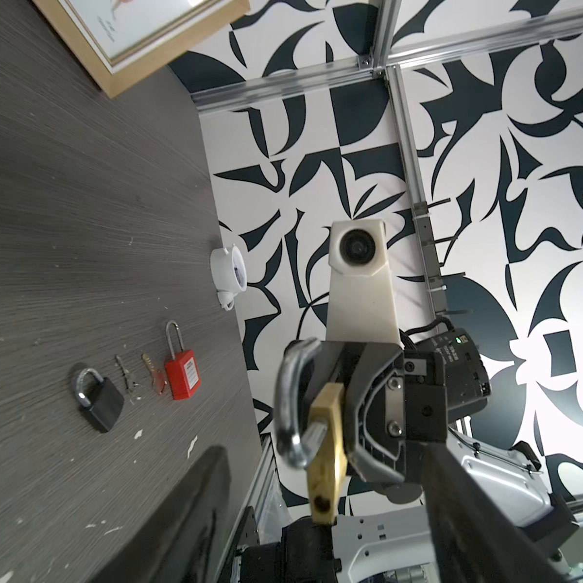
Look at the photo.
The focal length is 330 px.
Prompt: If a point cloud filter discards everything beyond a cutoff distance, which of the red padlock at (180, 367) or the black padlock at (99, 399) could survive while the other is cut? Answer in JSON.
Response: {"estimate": "the black padlock"}

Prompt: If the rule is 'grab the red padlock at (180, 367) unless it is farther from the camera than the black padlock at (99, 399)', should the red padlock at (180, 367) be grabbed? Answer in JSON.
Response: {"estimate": "no"}

